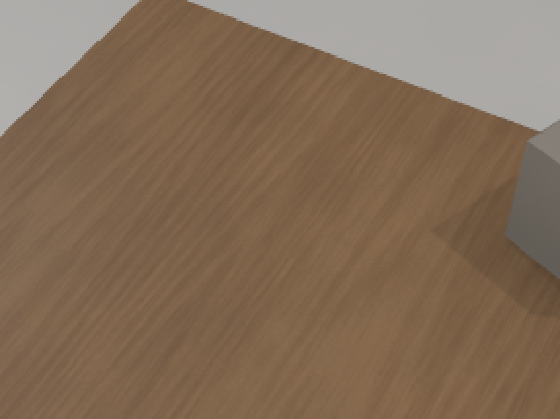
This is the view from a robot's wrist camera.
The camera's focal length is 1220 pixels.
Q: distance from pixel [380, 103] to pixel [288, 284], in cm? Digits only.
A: 6.0
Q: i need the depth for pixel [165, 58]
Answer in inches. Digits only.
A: 11.7
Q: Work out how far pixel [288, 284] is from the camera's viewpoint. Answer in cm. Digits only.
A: 25.0
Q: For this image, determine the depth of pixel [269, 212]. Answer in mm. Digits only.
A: 264
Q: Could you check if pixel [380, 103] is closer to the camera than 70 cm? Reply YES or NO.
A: YES
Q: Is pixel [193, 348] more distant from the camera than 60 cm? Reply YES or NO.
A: NO
